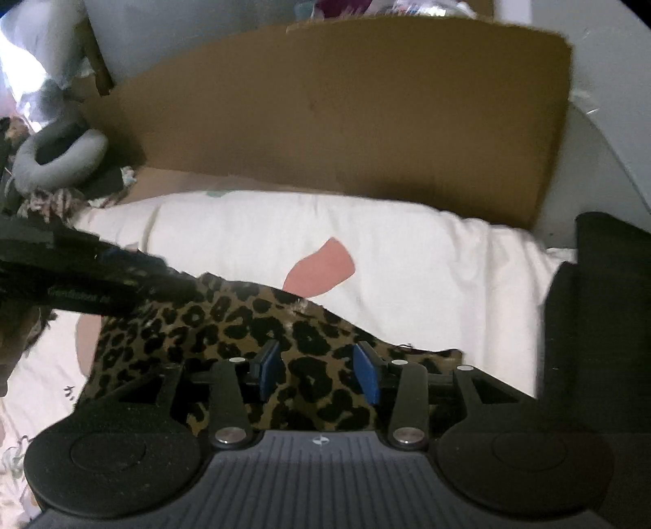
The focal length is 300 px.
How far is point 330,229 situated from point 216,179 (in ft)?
0.890

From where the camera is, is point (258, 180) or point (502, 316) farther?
point (258, 180)

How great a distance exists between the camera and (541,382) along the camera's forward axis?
0.168m

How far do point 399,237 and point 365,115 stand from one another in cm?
12.2

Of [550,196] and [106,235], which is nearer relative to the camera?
[550,196]

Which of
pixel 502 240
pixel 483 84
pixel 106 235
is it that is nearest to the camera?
pixel 483 84

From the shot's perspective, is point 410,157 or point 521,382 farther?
point 410,157

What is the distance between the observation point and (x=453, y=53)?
0.165 metres

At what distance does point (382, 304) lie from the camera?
24.6cm

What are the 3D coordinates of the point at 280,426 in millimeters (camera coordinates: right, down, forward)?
(-24, 89, 168)

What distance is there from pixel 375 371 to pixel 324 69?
0.851 feet

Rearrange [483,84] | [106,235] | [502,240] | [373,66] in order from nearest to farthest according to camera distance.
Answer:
[483,84]
[373,66]
[502,240]
[106,235]

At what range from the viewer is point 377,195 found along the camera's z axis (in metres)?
0.343

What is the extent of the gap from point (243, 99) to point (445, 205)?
0.886 feet

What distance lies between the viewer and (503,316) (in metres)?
0.207

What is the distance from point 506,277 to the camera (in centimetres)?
22.4

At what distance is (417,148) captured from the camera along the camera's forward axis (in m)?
0.261

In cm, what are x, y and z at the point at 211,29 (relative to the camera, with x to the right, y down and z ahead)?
(-16.2, -37.0, 32.0)

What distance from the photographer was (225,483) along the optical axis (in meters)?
0.043

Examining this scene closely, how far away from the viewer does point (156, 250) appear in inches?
14.09

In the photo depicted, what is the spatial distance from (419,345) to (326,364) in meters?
0.073

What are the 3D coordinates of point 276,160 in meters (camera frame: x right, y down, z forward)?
(-0.058, -0.156, 0.385)

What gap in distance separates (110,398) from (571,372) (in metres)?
0.252
